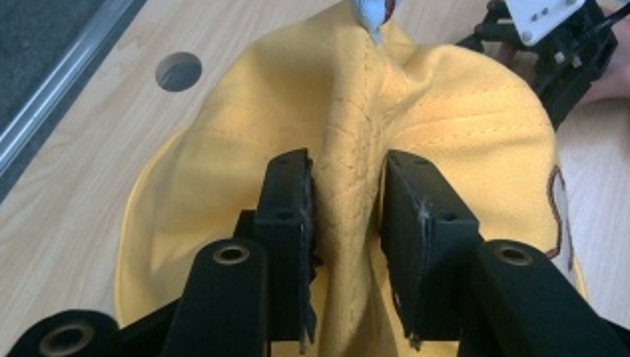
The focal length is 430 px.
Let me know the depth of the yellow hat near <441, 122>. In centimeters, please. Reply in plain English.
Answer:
The distance between the lens and the yellow hat near <441, 122> is 13.7 cm.
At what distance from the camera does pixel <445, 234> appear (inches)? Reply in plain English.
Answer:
Pixel <445, 234> appears at a camera distance of 3.1 in.
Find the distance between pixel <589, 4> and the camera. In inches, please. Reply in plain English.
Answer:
Pixel <589, 4> is at a depth of 12.7 in.
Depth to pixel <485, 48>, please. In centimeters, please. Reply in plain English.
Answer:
The camera sees pixel <485, 48> at a depth of 40.9 cm.
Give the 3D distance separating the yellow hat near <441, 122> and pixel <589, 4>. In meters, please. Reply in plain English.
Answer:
A straight line from the yellow hat near <441, 122> to pixel <589, 4> would be 0.271 m long.
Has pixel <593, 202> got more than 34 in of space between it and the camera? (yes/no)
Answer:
No
